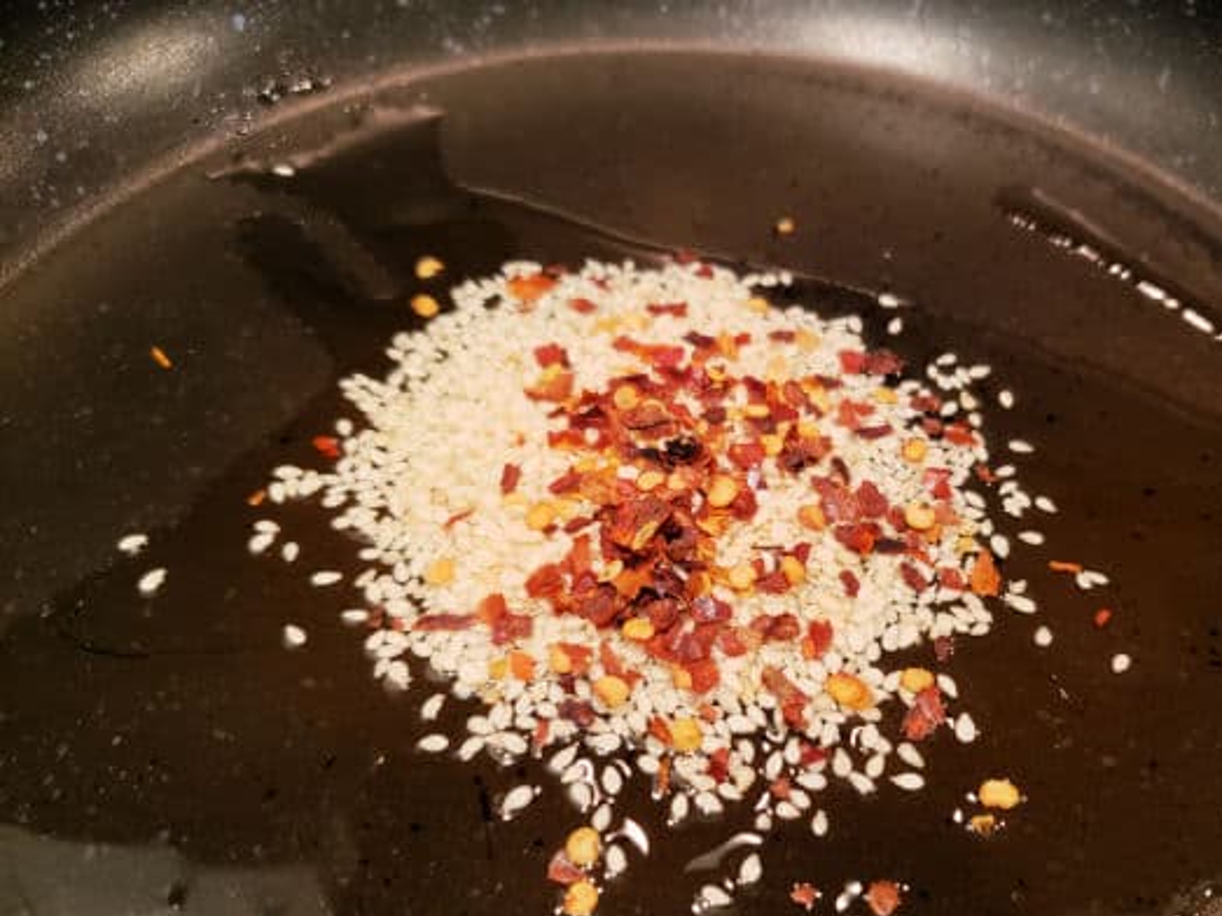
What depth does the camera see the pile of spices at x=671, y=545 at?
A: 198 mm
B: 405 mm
A

